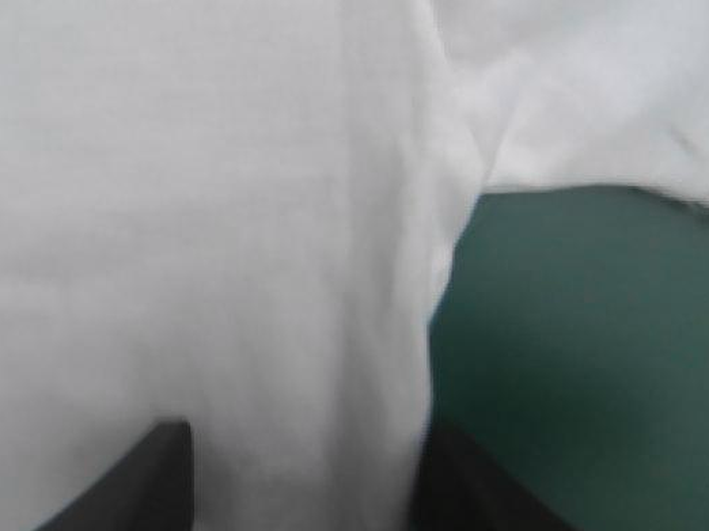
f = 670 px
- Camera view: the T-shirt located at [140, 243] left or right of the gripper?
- left
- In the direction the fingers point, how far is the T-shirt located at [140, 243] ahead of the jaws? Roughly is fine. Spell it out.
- sixteen millimetres
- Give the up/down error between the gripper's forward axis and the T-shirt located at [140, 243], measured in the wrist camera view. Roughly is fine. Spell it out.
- thirty-eight millimetres up
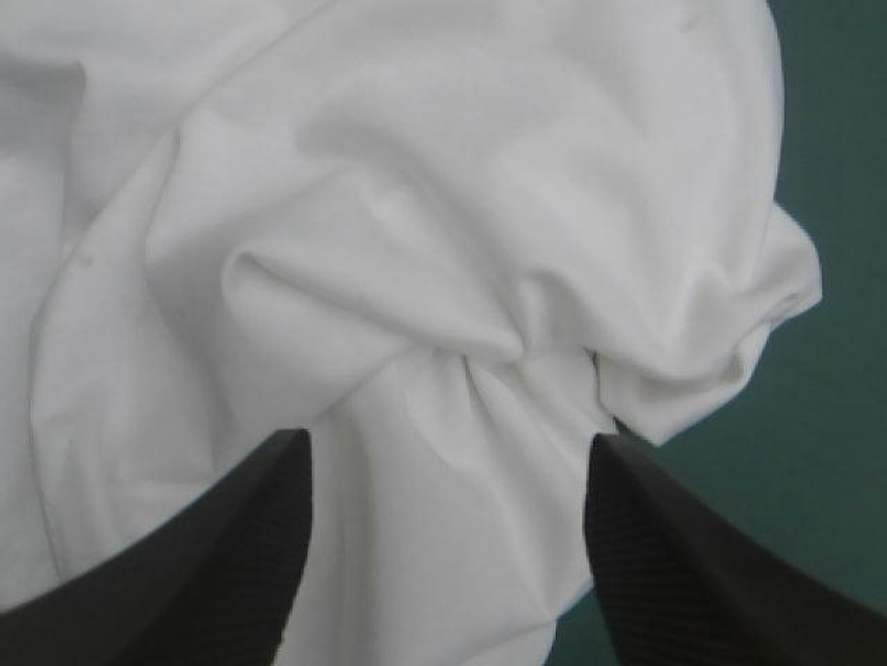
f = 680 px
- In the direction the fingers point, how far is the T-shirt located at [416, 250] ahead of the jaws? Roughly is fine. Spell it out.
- one hundred eight millimetres
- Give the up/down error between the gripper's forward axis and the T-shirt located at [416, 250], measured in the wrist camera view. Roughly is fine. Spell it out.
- eleven millimetres up
